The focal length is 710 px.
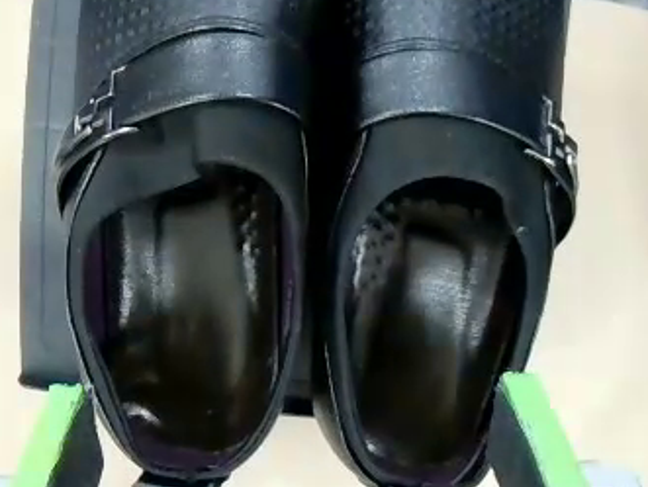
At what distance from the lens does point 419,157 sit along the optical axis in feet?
0.592

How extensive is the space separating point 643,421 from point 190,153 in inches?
12.59

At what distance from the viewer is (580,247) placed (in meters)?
0.374

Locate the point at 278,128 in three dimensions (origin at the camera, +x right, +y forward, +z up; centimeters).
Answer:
(-1.2, 18.3, 3.0)

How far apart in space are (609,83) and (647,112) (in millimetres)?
29

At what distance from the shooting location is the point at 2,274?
0.347 metres

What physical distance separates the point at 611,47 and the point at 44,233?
31.9 centimetres

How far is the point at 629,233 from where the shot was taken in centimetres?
37.7

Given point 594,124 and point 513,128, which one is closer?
point 513,128

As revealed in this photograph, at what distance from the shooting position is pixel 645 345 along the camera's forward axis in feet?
1.237

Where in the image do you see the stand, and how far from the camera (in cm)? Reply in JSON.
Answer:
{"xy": [53, 73], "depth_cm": 25.9}

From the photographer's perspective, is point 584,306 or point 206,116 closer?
point 206,116

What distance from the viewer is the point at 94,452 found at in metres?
0.132

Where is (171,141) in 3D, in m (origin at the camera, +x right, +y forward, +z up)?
(-0.040, 0.184, 0.027)

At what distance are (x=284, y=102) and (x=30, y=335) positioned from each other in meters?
0.169

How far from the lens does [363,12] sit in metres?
0.203

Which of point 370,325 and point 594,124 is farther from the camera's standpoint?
point 594,124

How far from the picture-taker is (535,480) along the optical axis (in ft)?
0.372
